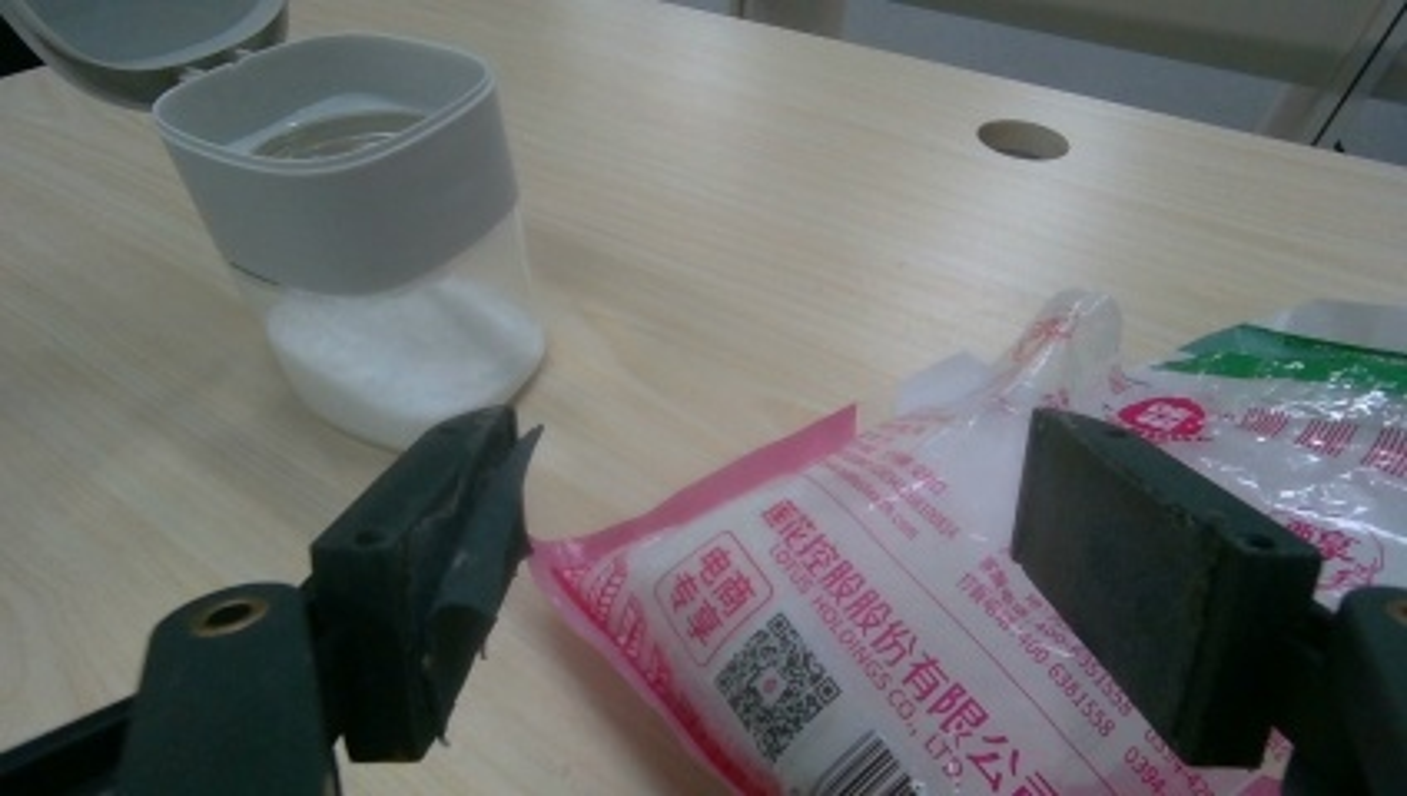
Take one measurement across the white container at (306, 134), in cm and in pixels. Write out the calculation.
True size ≈ 8.3 cm
Opposite edges: (209, 235), (448, 50)
Size in the image = √((448 − 209)² + (235 − 50)²) = 302 px
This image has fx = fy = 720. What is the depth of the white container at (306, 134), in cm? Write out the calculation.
Depth = focal length × true size / size in the image = 720 × 8.3 / 302 = 19.8 cm
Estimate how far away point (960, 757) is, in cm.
11.9
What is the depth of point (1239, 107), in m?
1.847
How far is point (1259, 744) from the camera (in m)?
0.066
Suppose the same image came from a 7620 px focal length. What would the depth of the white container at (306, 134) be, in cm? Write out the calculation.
Depth = focal length × true size / size in the image = 7620 × 8.3 / 302 = 209.4 cm
